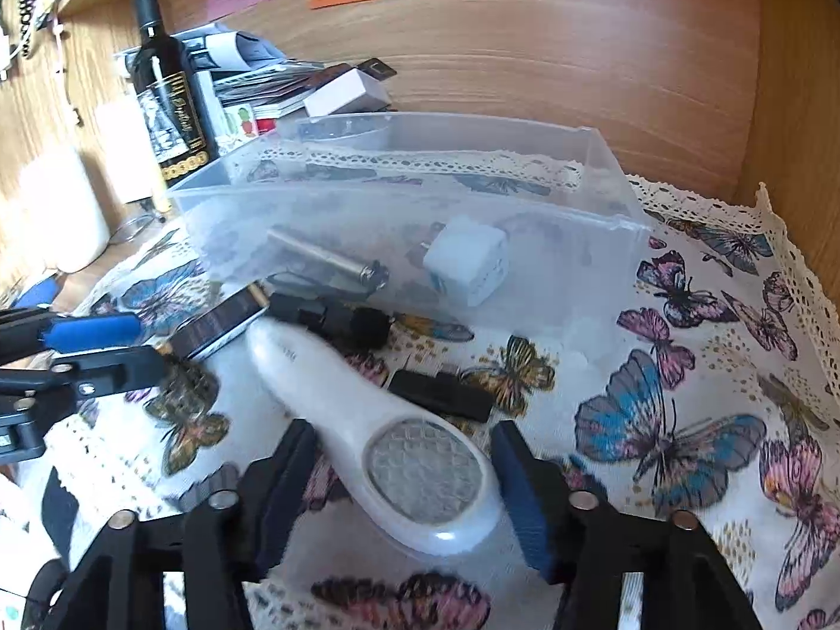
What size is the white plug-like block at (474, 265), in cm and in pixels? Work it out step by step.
Actual size ≈ 3.5 cm
Endpoints: (438, 235), (499, 285)
Size in pixels = √((499 − 438)² + (285 − 235)²) = 79 px
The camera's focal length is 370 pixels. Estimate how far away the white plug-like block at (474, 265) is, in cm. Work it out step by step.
Depth = focal length × actual size / size in pixels = 370 × 3.5 / 79 = 16.4 cm
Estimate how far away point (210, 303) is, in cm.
21.6
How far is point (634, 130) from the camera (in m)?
0.290
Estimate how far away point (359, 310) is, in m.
0.170
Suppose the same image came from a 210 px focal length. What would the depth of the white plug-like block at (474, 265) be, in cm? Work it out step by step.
Depth = focal length × actual size / size in pixels = 210 × 3.5 / 79 = 9.3 cm
